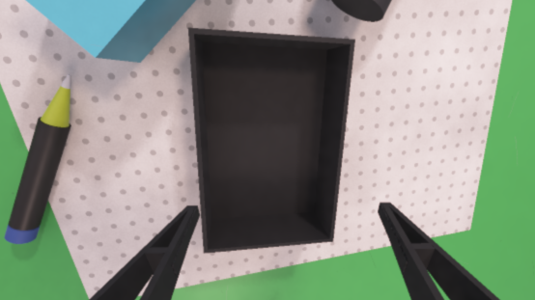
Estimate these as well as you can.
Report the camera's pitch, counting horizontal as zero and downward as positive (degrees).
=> 72 deg.
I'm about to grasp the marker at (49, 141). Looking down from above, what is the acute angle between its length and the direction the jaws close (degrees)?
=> 62 deg.
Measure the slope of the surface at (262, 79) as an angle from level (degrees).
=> 0 deg.
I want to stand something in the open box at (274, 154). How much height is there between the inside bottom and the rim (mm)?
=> 34 millimetres.
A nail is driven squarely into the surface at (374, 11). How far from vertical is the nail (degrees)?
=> 90 deg.
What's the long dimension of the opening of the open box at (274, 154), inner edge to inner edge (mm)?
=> 111 millimetres.
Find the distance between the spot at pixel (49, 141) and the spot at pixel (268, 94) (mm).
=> 119 millimetres.
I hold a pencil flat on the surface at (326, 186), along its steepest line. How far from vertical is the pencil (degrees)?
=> 0 deg.
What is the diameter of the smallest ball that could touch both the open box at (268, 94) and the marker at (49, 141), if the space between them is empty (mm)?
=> 63 millimetres.
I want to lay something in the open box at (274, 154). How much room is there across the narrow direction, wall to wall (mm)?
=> 73 millimetres.
